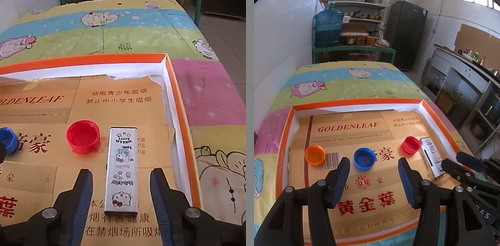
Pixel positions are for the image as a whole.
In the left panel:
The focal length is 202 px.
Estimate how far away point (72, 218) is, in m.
0.077
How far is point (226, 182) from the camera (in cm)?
15.7
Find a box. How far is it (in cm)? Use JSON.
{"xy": [72, 64], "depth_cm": 24.7}
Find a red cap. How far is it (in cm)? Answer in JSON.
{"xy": [83, 137], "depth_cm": 18.8}
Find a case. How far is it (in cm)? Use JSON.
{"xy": [121, 155], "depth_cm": 16.6}
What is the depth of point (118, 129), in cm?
18.3
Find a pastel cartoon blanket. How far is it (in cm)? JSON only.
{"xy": [210, 97], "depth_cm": 23.0}
